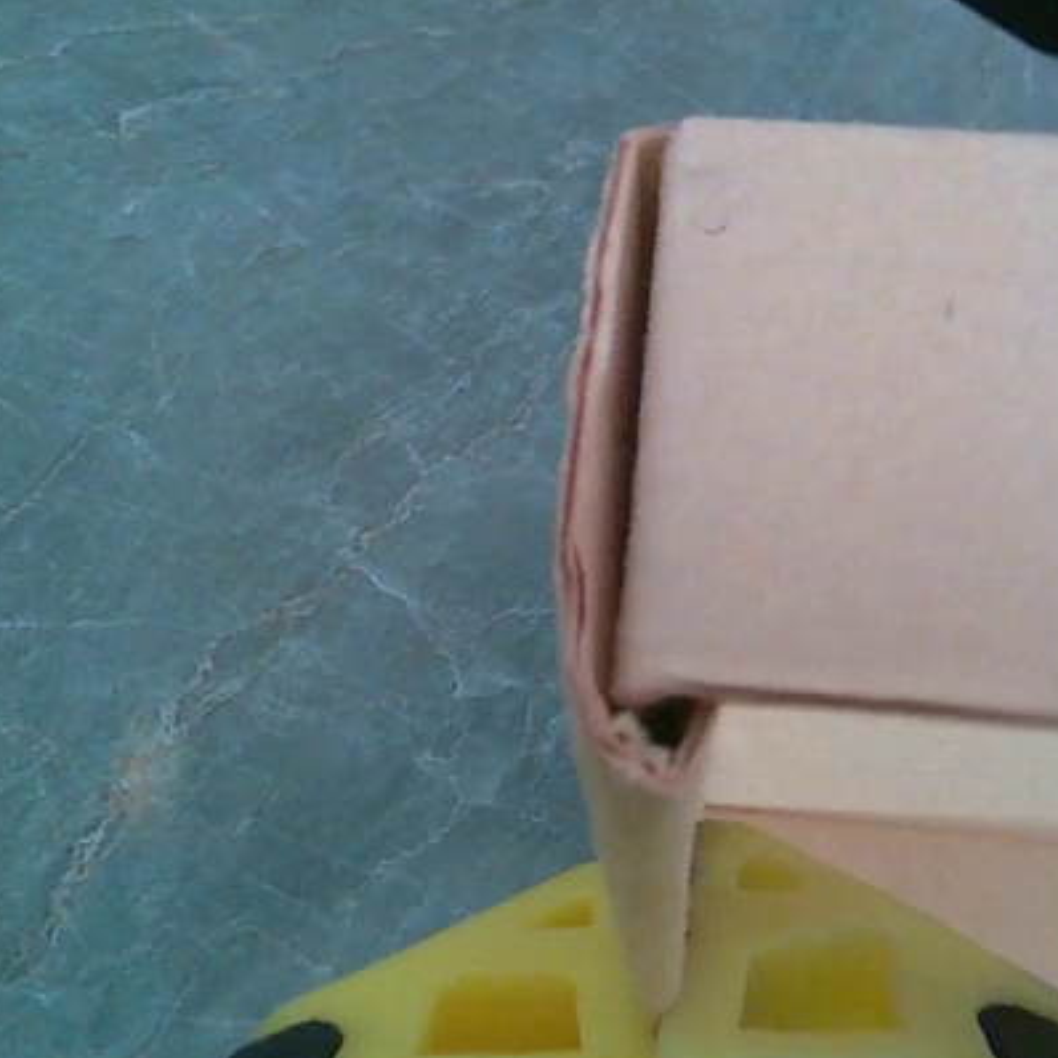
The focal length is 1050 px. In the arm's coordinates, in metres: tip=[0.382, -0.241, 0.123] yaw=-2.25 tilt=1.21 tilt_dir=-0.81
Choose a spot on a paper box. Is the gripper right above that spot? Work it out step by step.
Paper box: pixel (1038, 495)
Spot straight below the gripper: (662, 891)
Gap right in the picture: about -0.001 m
Gap up in the picture: about -0.006 m (measured parallel to the ground, though from here the point appears above the landing spot)
Picture right, in the arm's axes = (cos(yaw), sin(yaw)) = (cos(-2.25), sin(-2.25)) = (-0.628, -0.778)
Picture up, in the arm's axes = (-sin(yaw), cos(yaw)) = (0.778, -0.628)
Move = gap right * picture right + gap up * picture up = -0.001 * (-0.628, -0.778) + (-0.006) * (0.778, -0.628) = (-0.004, 0.005) m
New position = tip + move = (0.382, -0.241) + (-0.004, 0.005) = (0.378, -0.236) m
Distance to move = sqrt((-0.004)^2 + 0.005^2) = 0.006 m
Lined up (within 0.02 m)? 0.006 < 0.02, so yes
